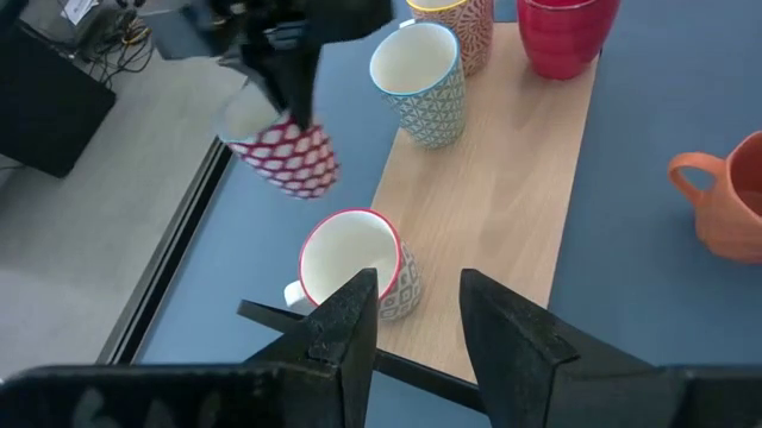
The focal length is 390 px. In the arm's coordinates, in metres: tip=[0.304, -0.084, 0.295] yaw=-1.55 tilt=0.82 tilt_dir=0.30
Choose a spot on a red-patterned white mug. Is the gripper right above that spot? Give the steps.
Red-patterned white mug: at (292, 155)
Spot straight below the gripper: (483, 361)
Error right in the picture: about -0.140 m
Error up in the picture: about 0.165 m
Picture right, in the arm's axes = (cos(yaw), sin(yaw)) = (cos(-1.55), sin(-1.55)) = (0.021, -1.000)
Picture up, in the arm's axes = (-sin(yaw), cos(yaw)) = (1.000, 0.021)
Move = error right * picture right + error up * picture up = -0.140 * (0.021, -1.000) + 0.165 * (1.000, 0.021) = (0.162, 0.143) m
Target = tip + move = (0.304, -0.084) + (0.162, 0.143) = (0.466, 0.059) m
Length of the move = sqrt(0.162^2 + 0.143^2) = 0.216 m
Lined up (within 0.02 m)? 0.216 >= 0.02, so no
